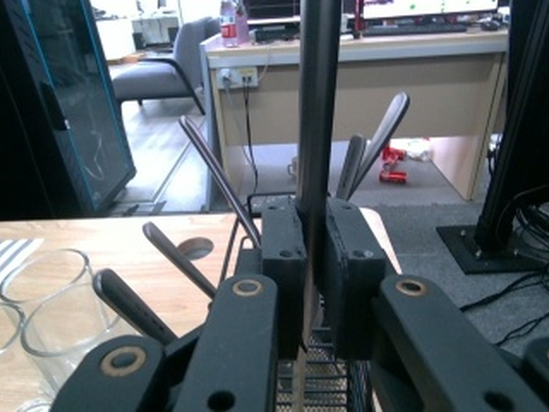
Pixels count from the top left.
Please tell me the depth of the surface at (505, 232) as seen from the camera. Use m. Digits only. 1.4
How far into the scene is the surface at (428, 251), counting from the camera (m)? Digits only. 1.5
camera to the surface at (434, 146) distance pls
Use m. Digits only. 2.2
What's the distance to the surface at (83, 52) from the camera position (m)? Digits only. 1.7
